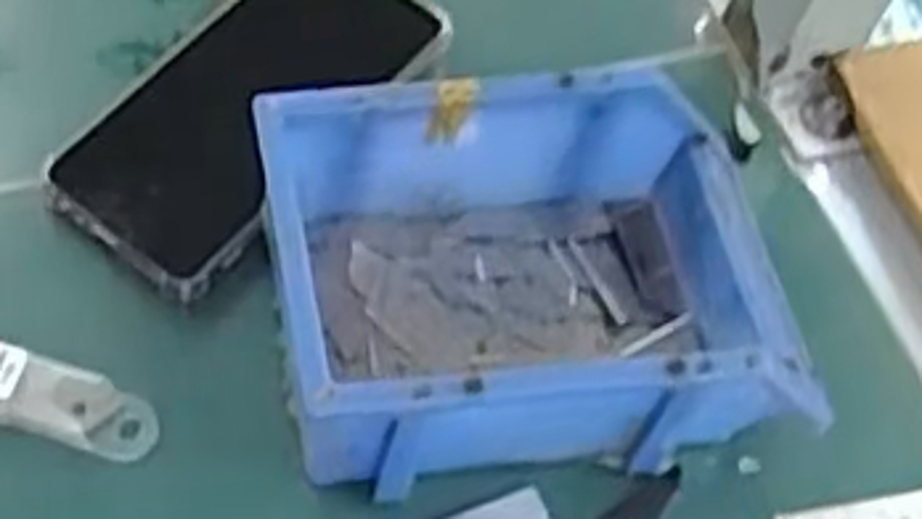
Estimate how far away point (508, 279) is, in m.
0.46
